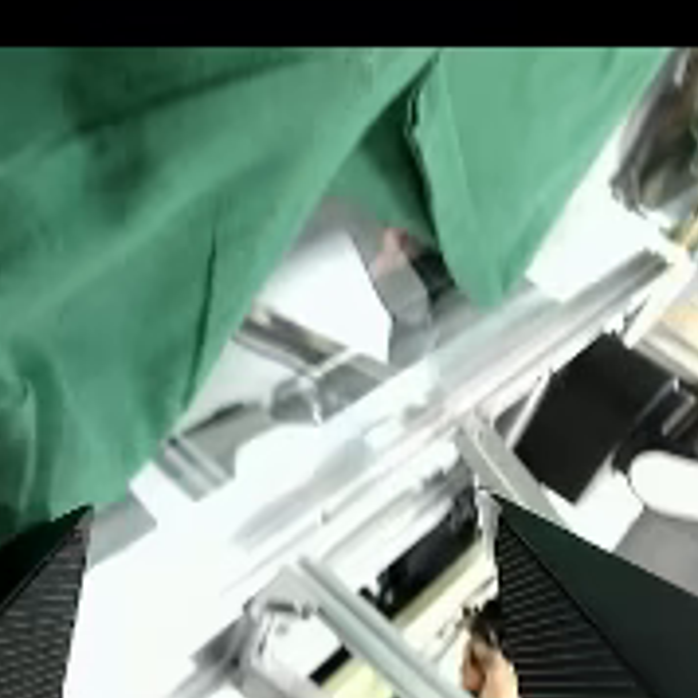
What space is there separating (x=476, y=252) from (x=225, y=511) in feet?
0.56

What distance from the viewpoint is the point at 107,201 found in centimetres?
16.1

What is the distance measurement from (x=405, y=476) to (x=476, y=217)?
25.0 centimetres

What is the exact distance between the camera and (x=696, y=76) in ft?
2.59

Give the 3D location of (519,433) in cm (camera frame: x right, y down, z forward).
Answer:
(14.0, 7.0, 78.3)

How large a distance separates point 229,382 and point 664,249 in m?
0.59

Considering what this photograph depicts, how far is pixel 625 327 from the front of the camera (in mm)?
890

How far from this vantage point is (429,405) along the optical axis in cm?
61.5

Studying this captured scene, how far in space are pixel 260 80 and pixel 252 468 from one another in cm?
30.5

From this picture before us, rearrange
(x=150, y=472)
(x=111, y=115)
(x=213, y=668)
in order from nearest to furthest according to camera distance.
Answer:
(x=111, y=115), (x=150, y=472), (x=213, y=668)

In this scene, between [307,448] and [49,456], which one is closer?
[49,456]

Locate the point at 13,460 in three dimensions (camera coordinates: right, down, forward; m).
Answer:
(-0.066, 0.022, 0.182)

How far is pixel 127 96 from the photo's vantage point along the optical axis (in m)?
0.16

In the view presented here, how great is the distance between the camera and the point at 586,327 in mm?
765

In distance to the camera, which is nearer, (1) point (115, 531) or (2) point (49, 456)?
(2) point (49, 456)

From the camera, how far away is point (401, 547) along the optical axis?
0.72 meters

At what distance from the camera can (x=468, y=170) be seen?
1.282 ft

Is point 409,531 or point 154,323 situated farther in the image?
point 409,531

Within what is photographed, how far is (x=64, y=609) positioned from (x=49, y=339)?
5.6cm

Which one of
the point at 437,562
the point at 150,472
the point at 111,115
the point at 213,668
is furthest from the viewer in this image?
the point at 437,562

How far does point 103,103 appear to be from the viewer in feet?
0.51

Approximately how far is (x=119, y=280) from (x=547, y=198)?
36.1 centimetres

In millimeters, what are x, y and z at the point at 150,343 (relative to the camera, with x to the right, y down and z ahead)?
(-41, -1, 195)
